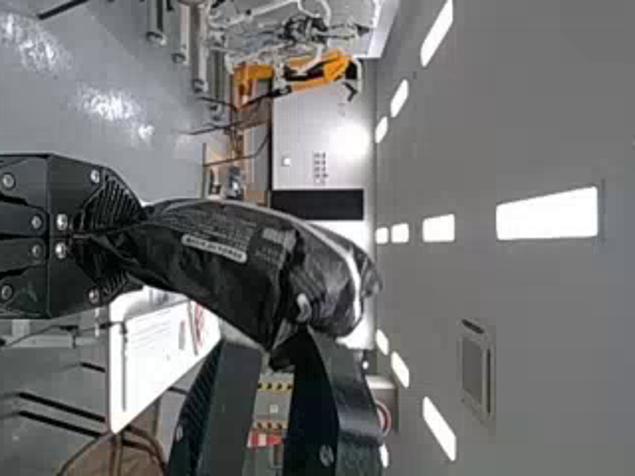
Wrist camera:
Operator: how far is it the spot at pixel x=167, y=84 to the spot at pixel x=594, y=322
In m, please. Roughly is fine.
Robot: Approximately 3.3 m.
Operator: I'd like the distance from the camera to the spot at pixel x=626, y=163. In m, please. Roughly is fine.
Robot: Estimated at 2.2 m.
Operator: How far away does the spot at pixel x=368, y=112 sit from the point where this was shot in m? Roughly is fine.
Robot: 7.7 m or so.
Operator: What's the depth of the spot at pixel x=274, y=381 in this frame in m? Roughly is fine.
Robot: 7.9 m.
Operator: Depth of the spot at pixel x=626, y=369 from the viewer in m? Roughly is fine.
Robot: It's roughly 2.2 m from the lens.
Operator: What's the depth to the spot at pixel x=143, y=175 in m? Roughly is fine.
Robot: 2.9 m or so.
Operator: Along the viewing direction, how far away is the spot at pixel x=594, y=322 in m? Roughly is fine.
Robot: 2.4 m.
Operator: How far is the spot at pixel x=143, y=175 away from the spot at pixel x=626, y=369 in m? Roughly is fine.
Robot: Straight line: 3.0 m.
